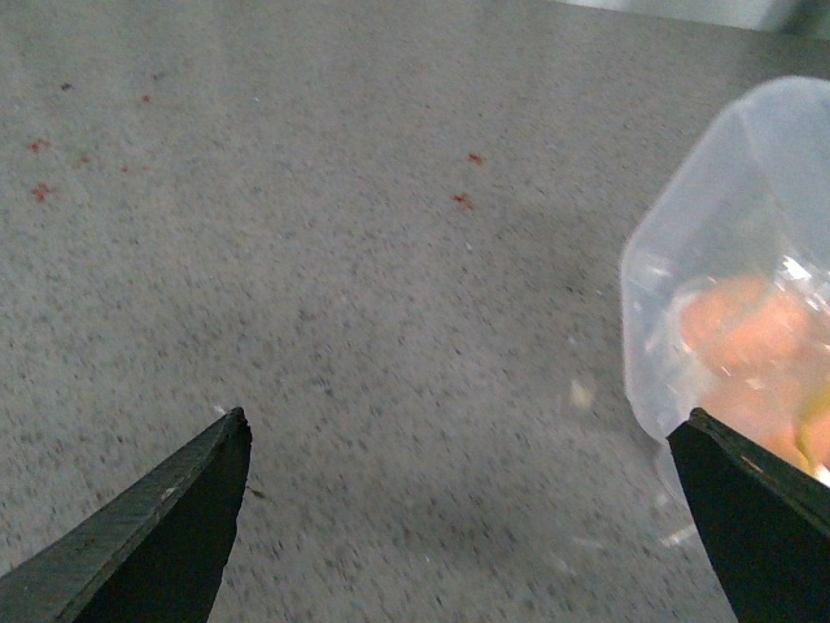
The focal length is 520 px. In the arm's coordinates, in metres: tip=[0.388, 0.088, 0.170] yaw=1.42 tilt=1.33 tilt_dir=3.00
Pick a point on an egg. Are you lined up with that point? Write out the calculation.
Egg: at (756, 338)
Spot straight below the gripper: (433, 613)
Offset right in the picture ≈ 0.121 m
Offset up in the picture ≈ 0.077 m
Picture right, in the arm's axes = (cos(yaw), sin(yaw)) = (cos(1.42), sin(1.42)) = (0.150, 0.989)
Picture up, in the arm's axes = (-sin(yaw), cos(yaw)) = (-0.989, 0.150)
Move = offset right * picture right + offset up * picture up = 0.121 * (0.150, 0.989) + 0.077 * (-0.989, 0.150) = (-0.058, 0.131) m
Target = tip + move = (0.388, 0.088) + (-0.058, 0.131) = (0.330, 0.219) m
Distance to move = sqrt((-0.058)^2 + 0.131^2) = 0.143 m
Lined up (within 0.02 m)? 0.143 >= 0.02, so no
